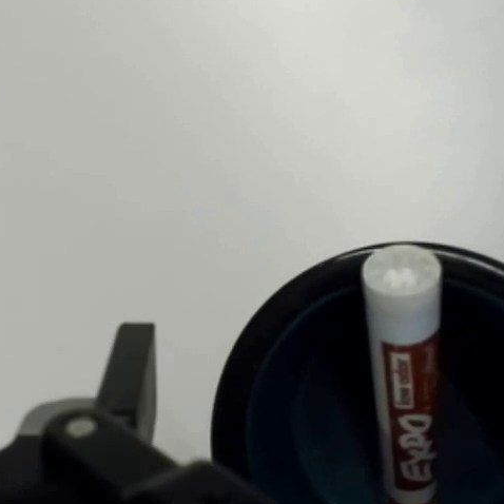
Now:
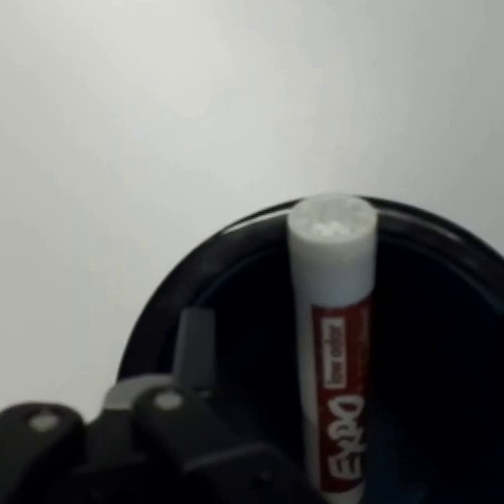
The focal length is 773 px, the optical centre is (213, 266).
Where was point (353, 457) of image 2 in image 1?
[423, 463]
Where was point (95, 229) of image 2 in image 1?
[213, 234]
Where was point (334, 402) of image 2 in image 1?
[404, 419]
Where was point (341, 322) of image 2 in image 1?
[407, 356]
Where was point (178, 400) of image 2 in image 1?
on the gripper
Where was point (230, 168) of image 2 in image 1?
[337, 181]
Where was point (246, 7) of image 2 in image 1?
[359, 26]
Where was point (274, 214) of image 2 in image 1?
[356, 256]
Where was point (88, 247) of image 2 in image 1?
[207, 249]
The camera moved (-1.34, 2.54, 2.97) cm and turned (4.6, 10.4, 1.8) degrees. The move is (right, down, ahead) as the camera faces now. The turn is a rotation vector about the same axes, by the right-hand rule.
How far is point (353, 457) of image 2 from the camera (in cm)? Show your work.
In image 1: (423, 463)
Lens distortion: small
Corrected for the turn = (423, 463) rotated by (-4.6, -10.4, -1.8) degrees = (288, 519)
Disparity in x = 288 − 353 = -65 px
Pixels from centre = 288 − 213 = 75 px
Depth = (focal length × move right − pixels from centre × move ahead) / disparity = (773 × (-1.34) − 75 × 2.97) / (-65) = (-1035.82 − 222.75) / (-65) = -1258.57 / (-65) = 19.4 cm
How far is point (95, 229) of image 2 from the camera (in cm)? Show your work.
In image 1: (213, 234)
Lens distortion: small
Corrected for the turn = (213, 234) rotated by (-4.6, -10.4, -1.8) degrees = (71, 298)
Disparity in y = 298 − 229 = 69 px
Pixels from centre = 298 − 266 = 32 px
Depth = (focal length × move down − pixels from centre × move ahead) / disparity = (773 × 2.54 − 32 × 2.97) / 69 = (1963.42 − 95.04) / 69 = 1868.38 / 69 = 27.1 cm
